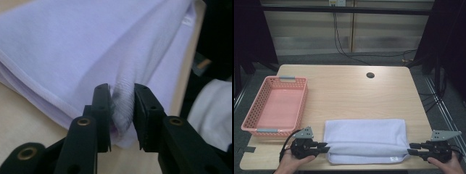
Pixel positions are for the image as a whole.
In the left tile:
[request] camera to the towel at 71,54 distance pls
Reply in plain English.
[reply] Along the camera's viewing axis, the towel at 71,54 is 16.5 cm out.
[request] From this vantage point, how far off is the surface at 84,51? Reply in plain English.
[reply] The camera sees the surface at 84,51 at a depth of 17.5 cm.
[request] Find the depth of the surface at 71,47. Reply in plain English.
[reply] Along the camera's viewing axis, the surface at 71,47 is 17.0 cm out.
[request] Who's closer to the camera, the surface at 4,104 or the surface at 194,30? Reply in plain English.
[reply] Between the surface at 4,104 and the surface at 194,30, the lens is nearest to the surface at 4,104.
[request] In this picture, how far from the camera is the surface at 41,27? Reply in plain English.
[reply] The scene depth at the surface at 41,27 is 16.4 cm.
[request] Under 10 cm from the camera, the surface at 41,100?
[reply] no
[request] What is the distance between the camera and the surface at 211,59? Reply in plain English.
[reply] The range from the camera to the surface at 211,59 is 48.0 cm.
